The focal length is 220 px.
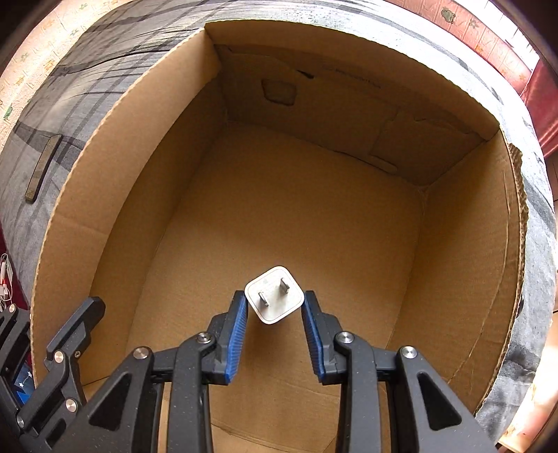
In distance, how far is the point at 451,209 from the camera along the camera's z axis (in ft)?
0.397

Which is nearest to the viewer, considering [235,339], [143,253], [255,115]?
[235,339]

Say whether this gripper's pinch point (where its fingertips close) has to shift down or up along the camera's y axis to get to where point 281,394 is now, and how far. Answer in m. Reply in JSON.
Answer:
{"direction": "down", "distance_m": 0.087}

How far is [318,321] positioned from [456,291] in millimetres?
90

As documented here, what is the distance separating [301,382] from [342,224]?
13.2 cm

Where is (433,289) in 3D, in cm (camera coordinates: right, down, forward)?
(11.0, 3.3, 11.8)

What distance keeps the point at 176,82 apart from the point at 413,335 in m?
0.229

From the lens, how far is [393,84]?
0.092 meters

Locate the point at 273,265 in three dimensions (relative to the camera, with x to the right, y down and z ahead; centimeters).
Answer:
(-0.2, 1.8, 16.2)

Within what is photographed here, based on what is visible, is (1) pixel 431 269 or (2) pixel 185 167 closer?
(1) pixel 431 269

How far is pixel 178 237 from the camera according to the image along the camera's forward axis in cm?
16.8

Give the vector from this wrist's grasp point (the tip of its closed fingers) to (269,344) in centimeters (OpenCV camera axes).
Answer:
(-0.5, 4.2, 2.2)

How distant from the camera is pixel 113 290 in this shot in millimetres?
120

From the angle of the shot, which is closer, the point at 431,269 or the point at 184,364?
the point at 184,364

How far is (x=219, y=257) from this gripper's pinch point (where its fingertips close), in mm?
62

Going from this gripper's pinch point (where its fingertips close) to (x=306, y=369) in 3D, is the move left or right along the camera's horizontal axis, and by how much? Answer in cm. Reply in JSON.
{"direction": "right", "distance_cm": 2.3}

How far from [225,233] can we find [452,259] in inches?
6.68

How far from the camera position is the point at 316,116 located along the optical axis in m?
0.152

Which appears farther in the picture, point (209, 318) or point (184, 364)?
point (209, 318)

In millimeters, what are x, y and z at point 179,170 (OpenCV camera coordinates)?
(-76, -57, 152)

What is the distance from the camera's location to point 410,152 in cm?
13.9

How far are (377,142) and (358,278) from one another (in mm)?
113

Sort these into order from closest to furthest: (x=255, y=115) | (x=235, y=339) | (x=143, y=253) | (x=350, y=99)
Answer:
(x=235, y=339) < (x=350, y=99) < (x=143, y=253) < (x=255, y=115)

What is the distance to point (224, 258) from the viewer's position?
0.164 meters

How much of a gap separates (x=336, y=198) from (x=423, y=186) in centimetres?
9.3

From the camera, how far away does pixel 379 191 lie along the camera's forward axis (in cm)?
17.1

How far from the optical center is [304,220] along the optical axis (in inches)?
6.60
